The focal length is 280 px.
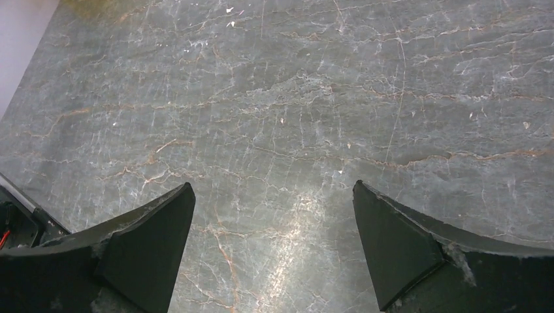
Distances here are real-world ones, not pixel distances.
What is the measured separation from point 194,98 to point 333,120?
17.9 centimetres

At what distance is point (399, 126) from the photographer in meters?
0.23

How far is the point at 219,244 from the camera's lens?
0.28 m

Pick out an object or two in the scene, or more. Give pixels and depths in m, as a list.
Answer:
- desk (294, 98): 0.283 m

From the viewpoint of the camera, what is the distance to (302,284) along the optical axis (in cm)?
23.4

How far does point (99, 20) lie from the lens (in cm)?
50.3

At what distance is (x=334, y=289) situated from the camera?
0.22 m

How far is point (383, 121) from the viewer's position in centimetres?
23.8

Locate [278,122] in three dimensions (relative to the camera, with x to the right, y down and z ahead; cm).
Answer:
(0.3, -3.5, 28.3)

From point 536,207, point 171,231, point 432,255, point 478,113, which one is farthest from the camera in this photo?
point 478,113

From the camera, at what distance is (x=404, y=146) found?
22.6 centimetres

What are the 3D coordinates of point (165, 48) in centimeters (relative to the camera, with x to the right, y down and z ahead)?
(-15.5, -15.4, 39.7)

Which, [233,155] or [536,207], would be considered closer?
[536,207]

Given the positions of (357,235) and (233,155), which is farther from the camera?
(233,155)

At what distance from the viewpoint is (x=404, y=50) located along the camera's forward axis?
24.6 cm

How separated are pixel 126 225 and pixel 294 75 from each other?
0.776ft

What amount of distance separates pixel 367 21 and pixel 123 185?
1.124 feet

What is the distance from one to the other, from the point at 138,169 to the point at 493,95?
0.37 meters
